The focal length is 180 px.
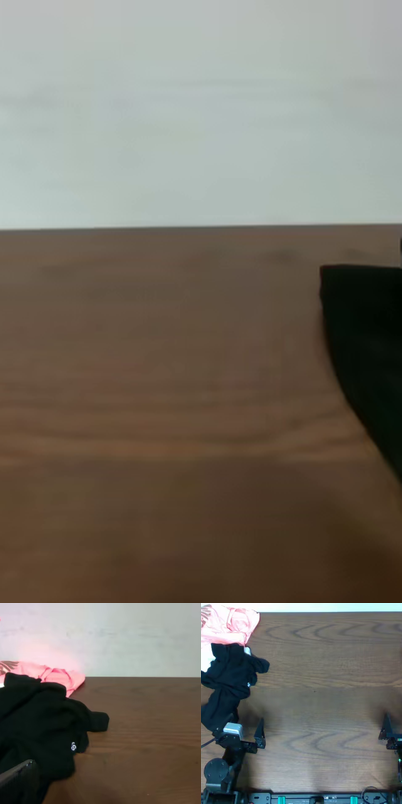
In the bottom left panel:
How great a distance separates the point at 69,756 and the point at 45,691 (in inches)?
4.61

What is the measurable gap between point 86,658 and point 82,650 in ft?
0.097

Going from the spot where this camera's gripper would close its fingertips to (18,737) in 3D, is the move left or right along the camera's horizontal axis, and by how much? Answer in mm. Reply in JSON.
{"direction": "left", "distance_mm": 119}

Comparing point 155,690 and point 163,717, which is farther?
point 155,690

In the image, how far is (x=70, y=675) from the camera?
0.570m

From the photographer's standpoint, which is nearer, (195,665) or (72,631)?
(72,631)

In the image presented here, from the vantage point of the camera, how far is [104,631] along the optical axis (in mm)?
553

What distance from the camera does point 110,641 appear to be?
568mm

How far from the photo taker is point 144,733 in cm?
37.4

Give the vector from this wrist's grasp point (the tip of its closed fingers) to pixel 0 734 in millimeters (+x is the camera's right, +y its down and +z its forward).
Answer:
(-144, 9, 165)

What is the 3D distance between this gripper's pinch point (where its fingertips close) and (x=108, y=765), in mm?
222

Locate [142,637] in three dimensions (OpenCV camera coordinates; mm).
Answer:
(136, -210, 569)

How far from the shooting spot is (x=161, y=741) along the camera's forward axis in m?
0.356

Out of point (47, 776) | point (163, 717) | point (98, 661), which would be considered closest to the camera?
point (47, 776)

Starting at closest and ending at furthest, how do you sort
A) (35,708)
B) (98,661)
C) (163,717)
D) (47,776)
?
(47,776) → (35,708) → (163,717) → (98,661)

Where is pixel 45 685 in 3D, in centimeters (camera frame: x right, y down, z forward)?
(-9.6, -3.2, 33.6)

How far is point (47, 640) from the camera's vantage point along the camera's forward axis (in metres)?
0.556

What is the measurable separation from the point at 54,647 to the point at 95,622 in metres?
0.145

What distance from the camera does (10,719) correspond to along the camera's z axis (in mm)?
273

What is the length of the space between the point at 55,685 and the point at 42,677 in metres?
0.232

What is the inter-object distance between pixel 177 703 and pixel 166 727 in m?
0.125

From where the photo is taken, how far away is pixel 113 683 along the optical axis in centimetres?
58.4

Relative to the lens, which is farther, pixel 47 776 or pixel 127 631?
pixel 127 631

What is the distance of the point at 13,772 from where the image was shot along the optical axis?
0.082 metres

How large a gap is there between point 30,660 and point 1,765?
41.3 cm

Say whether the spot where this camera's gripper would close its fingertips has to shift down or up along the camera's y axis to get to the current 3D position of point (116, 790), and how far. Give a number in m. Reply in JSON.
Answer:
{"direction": "down", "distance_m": 0.094}

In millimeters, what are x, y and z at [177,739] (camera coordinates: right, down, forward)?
(160, 75, 359)
